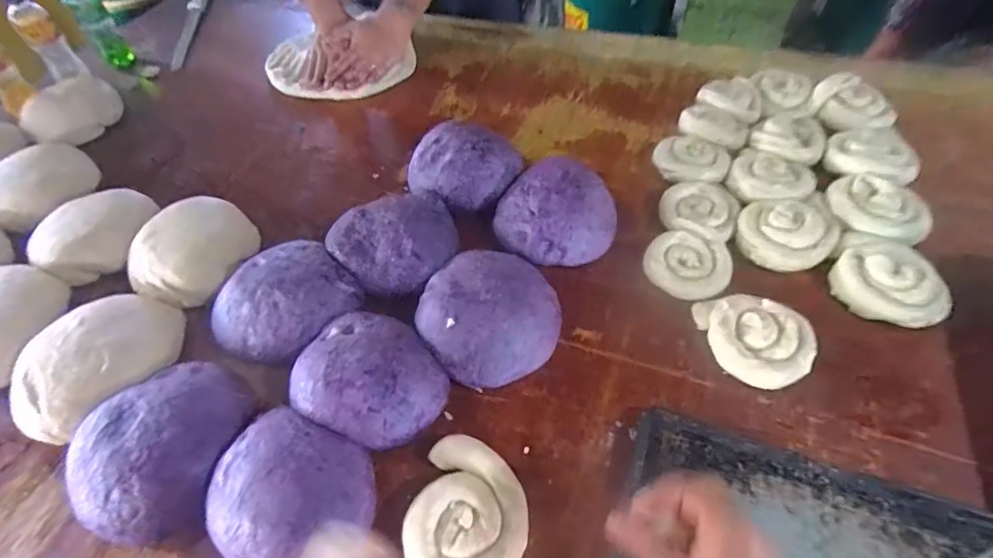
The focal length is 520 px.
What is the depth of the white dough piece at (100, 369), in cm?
58.4
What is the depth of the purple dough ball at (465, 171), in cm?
74.7
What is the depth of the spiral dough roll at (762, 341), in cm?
56.0
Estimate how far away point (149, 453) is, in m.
0.488
